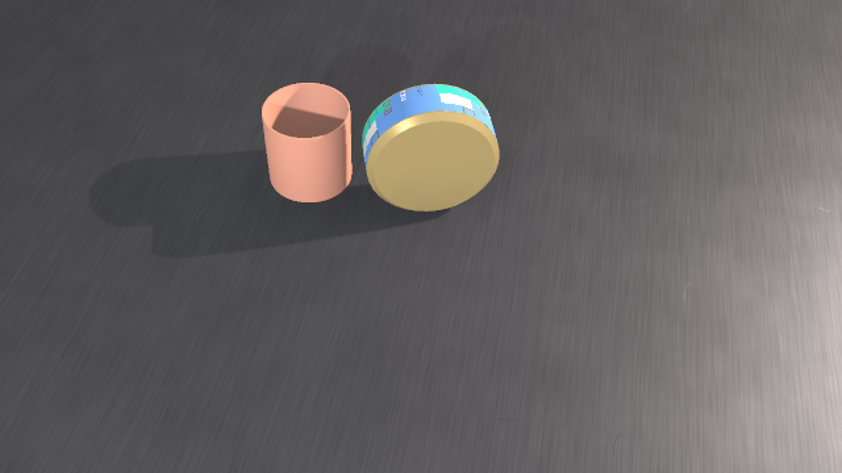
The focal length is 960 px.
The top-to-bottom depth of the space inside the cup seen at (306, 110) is 0.048 m.
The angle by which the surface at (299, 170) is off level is 89 degrees.
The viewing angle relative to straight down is 43 degrees.
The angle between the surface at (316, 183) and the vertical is 1 degree.
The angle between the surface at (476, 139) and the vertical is 1 degree.
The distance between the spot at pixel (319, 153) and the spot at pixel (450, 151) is 0.084 m.
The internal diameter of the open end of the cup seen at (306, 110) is 0.054 m.
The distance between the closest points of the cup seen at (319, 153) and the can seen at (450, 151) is 0.010 m.
